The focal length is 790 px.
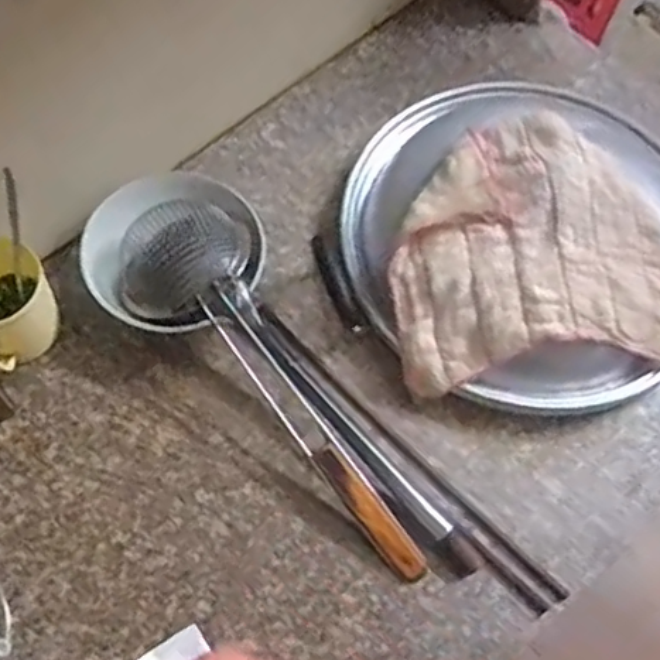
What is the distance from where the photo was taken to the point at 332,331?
838 mm

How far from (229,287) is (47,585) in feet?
1.079

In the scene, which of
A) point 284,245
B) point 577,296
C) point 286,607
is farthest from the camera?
point 284,245

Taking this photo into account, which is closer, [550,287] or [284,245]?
[550,287]

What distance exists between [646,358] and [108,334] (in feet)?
1.767

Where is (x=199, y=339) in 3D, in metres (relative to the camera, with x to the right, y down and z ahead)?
(-0.136, 0.012, 0.822)

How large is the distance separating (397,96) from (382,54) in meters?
0.072

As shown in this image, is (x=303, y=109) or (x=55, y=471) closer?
(x=55, y=471)

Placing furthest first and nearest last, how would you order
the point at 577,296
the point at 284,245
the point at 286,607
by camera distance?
1. the point at 284,245
2. the point at 577,296
3. the point at 286,607

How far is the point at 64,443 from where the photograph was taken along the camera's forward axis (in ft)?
2.498

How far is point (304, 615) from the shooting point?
2.318ft

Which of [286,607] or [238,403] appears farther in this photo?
[238,403]

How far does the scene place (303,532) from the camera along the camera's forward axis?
74.1cm

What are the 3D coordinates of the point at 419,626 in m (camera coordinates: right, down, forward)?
(0.082, 0.275, 0.715)

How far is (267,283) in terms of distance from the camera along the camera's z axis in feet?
2.824

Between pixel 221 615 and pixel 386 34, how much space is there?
2.452 feet

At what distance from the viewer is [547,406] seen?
80.3 centimetres

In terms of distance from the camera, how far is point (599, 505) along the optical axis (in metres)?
0.784

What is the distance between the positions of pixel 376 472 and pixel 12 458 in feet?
1.175

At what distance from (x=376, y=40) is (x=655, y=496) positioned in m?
0.628

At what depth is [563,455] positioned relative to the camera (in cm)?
80.2

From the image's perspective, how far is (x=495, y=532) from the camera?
760mm

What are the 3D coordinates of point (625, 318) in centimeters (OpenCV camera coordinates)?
(27.7, -0.7, 79.0)
